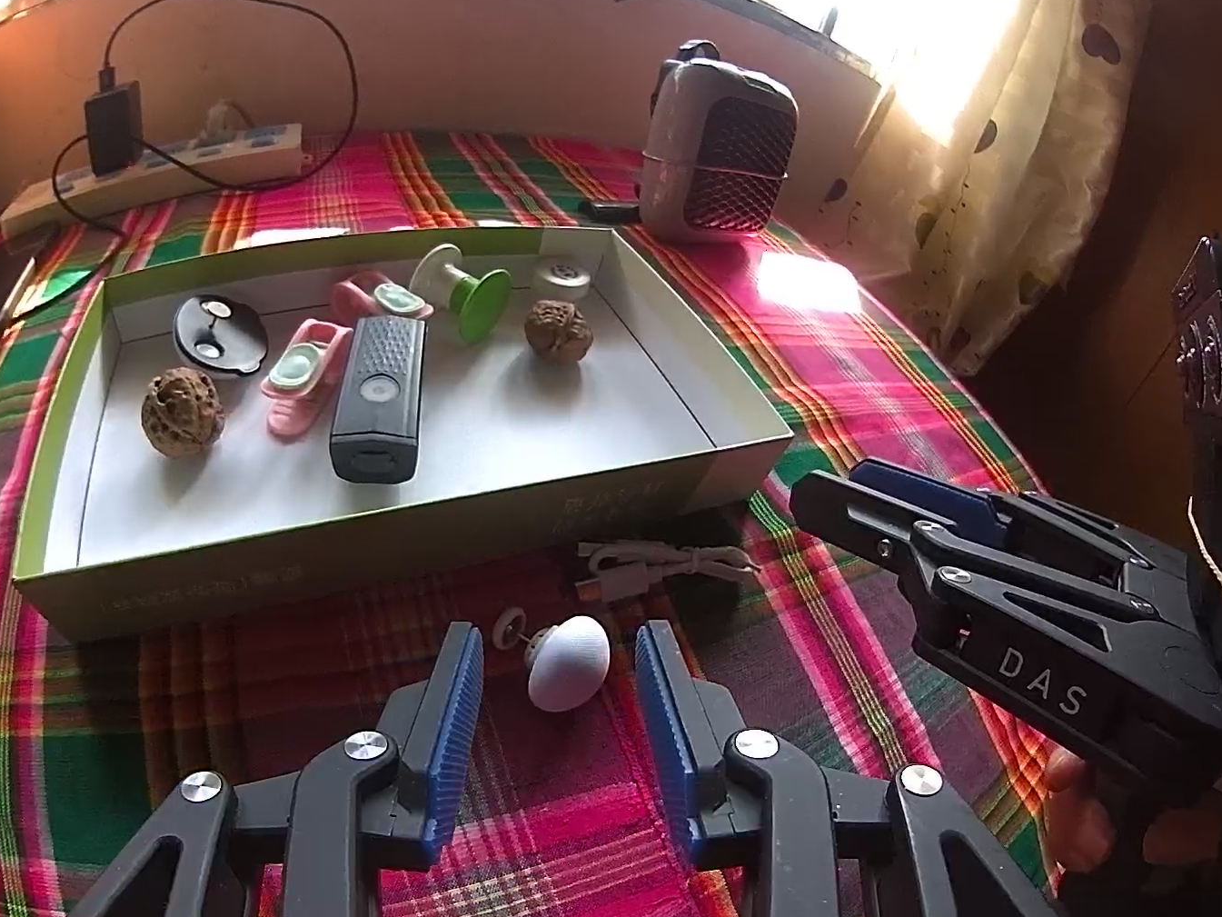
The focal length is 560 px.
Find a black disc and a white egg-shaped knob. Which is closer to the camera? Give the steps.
Black disc: pixel (220, 328), depth ≈ 18.1 cm
White egg-shaped knob: pixel (569, 663), depth ≈ 13.0 cm
Comparison: 13.0 < 18.1
Closer: white egg-shaped knob
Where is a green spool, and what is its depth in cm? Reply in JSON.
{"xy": [481, 299], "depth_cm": 21.0}
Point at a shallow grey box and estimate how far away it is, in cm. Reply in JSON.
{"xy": [394, 550], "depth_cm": 14.0}
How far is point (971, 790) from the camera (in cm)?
14.3
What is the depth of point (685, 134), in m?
0.287
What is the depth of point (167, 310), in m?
0.188
